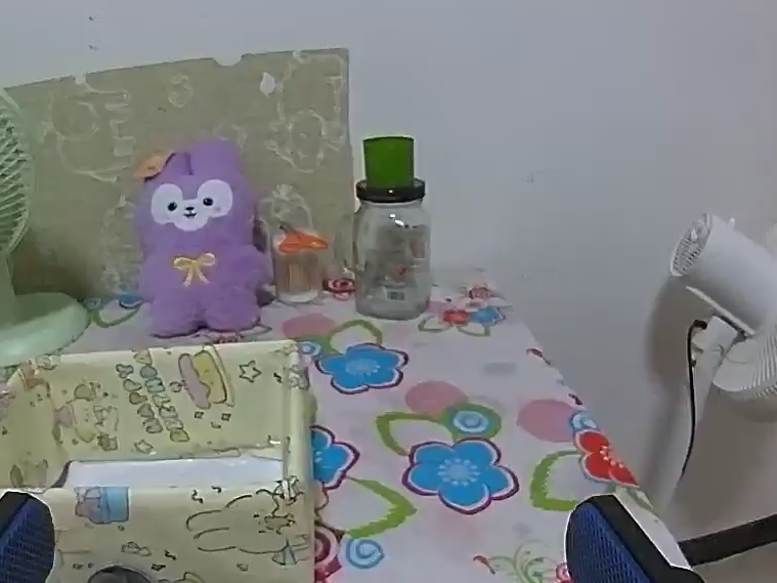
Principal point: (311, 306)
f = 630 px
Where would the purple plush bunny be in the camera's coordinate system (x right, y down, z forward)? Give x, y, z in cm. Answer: (-11.0, -5.0, 64.9)
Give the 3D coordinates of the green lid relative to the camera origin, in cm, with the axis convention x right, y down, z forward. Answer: (8.2, -16.3, 60.9)
